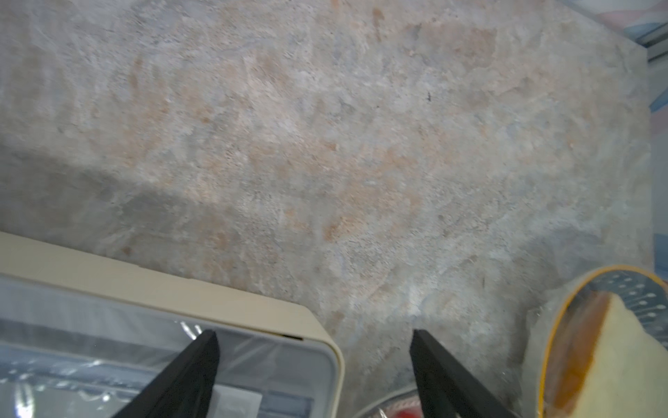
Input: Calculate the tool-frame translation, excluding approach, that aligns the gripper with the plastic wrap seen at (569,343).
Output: Just 20.5 centimetres to the right and 9.1 centimetres down.
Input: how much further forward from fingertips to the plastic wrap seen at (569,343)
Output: 6.6 centimetres.
